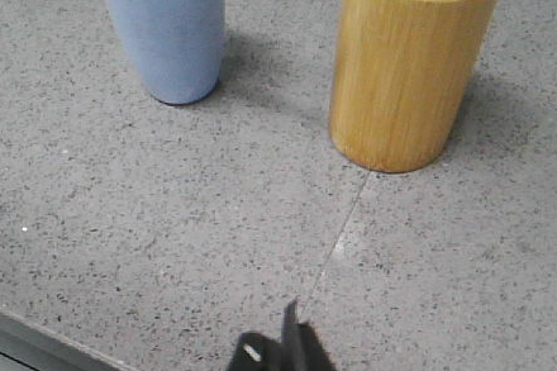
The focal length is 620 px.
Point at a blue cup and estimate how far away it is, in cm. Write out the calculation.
Pixel: (167, 22)
Edge pixels: (109, 11), (223, 9)
Apparent size = sqrt((223 - 109)**2 + (11 - 9)**2) = 114 px
Physical size ~ 6.9 cm
Distance = focal length * physical size / apparent size = 620 * 6.9 / 114 = 37.5 cm
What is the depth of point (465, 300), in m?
0.35
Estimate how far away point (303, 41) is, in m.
0.48
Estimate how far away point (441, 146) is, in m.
0.40
